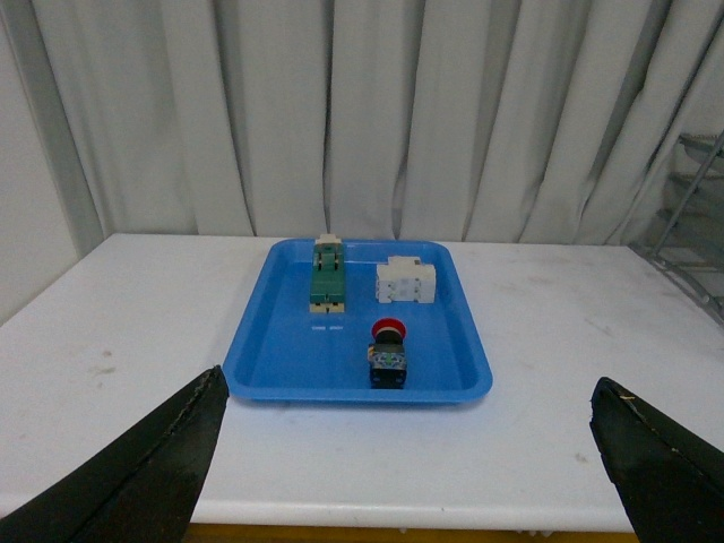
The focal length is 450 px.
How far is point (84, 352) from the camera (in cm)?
49.4
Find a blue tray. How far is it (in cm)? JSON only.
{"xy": [273, 362], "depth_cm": 48.4}
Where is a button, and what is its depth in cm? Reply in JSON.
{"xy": [387, 354], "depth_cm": 44.8}
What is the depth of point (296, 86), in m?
0.596
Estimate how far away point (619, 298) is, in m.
0.610
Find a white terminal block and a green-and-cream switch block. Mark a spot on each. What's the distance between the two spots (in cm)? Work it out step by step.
White terminal block: at (406, 282), depth ~ 57.0 cm
Green-and-cream switch block: at (329, 275), depth ~ 58.3 cm
Offset across the image ~ 9.8 cm
Depth offset = 58.3 - 57.0 = 1.3 cm
Distance = sqrt(offset across the image**2 + depth offset**2) = sqrt(9.8**2 + 1.3**2) = 9.9 cm
